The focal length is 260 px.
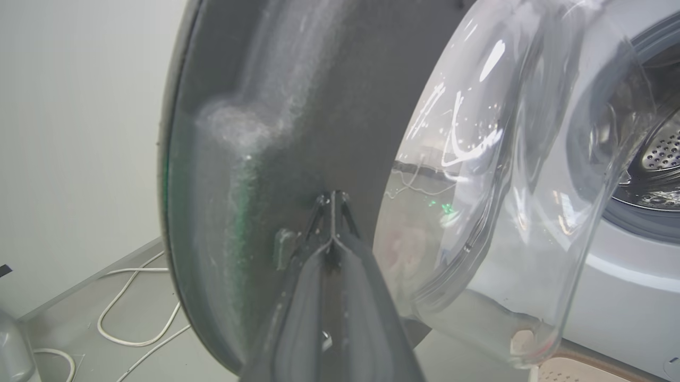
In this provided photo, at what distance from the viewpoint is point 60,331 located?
0.639m

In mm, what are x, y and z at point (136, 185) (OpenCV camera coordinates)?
(-631, 8, 807)

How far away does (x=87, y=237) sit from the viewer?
2.471 feet

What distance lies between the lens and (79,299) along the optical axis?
0.727 meters

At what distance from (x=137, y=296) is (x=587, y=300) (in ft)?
3.523

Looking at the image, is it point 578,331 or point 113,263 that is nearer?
point 578,331

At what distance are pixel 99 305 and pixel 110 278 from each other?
0.345 feet

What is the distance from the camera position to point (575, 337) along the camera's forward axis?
51.1 cm

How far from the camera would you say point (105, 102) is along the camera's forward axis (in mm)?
656

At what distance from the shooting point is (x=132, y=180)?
79.4 cm

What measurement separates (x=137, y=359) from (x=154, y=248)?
430 millimetres

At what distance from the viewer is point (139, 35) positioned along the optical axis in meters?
0.655

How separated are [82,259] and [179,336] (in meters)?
0.448

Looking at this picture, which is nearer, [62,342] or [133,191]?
[62,342]

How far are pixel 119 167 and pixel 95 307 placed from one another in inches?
15.90

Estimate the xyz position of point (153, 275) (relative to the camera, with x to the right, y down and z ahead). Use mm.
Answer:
(-567, 285, 794)

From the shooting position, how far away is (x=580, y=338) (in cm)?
50.4

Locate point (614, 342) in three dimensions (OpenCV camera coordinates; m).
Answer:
(0.541, 0.311, 0.466)

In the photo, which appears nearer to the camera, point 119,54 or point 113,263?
point 119,54

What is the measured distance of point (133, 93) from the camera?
672 mm

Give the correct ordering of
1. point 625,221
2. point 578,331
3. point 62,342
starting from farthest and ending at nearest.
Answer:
point 62,342, point 578,331, point 625,221

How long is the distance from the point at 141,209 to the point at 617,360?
128.8cm

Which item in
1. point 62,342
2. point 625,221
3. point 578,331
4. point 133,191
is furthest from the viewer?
point 133,191
